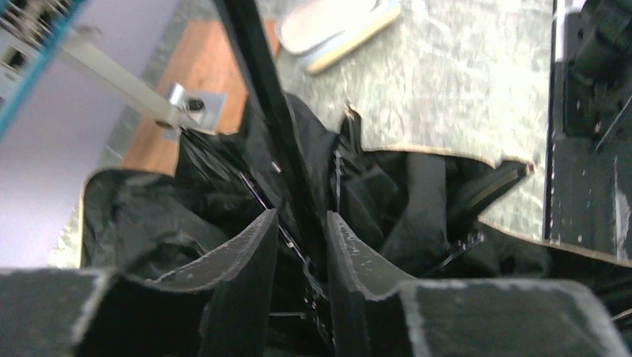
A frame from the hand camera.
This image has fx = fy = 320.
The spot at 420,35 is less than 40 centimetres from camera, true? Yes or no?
No.
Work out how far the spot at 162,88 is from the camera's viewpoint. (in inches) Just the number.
23.8
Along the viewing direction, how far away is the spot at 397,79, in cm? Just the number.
49.3
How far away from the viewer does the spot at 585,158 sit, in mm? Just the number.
385
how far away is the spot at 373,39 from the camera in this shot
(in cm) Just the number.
53.3
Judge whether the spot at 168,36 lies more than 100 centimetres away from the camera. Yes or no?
No.
